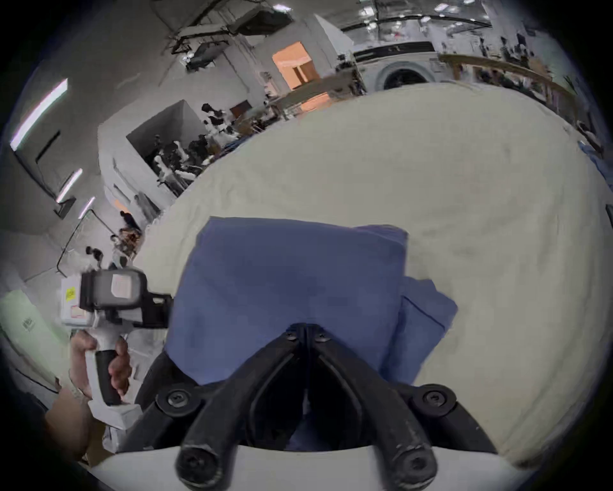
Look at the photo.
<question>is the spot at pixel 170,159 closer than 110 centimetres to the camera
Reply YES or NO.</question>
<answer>NO</answer>
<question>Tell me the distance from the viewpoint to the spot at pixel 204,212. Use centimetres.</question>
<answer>41.6 centimetres</answer>
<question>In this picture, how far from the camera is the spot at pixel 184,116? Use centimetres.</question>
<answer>339.8 centimetres</answer>
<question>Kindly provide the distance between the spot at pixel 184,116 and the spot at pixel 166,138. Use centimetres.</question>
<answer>119.9 centimetres</answer>
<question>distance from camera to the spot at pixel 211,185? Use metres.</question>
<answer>0.580 metres</answer>
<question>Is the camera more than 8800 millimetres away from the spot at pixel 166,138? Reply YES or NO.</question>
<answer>NO</answer>
